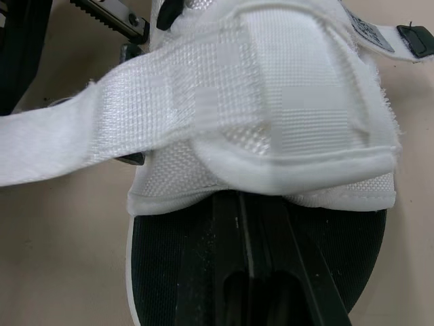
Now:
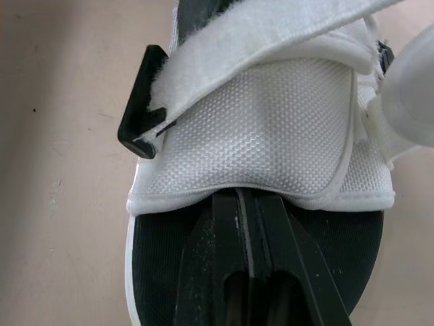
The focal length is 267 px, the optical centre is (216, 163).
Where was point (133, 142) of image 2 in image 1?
moved
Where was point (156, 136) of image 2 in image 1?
moved
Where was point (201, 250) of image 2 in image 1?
on the gripper
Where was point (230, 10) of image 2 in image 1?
moved
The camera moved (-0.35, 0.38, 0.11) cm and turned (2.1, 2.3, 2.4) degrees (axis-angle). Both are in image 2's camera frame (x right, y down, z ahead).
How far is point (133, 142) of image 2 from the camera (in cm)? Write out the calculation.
In image 1: it moved, so can't triangulate
Depth by eye ≈ 7.2 cm
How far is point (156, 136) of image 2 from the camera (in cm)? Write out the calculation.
In image 1: it moved, so can't triangulate
Depth by eye ≈ 7.6 cm
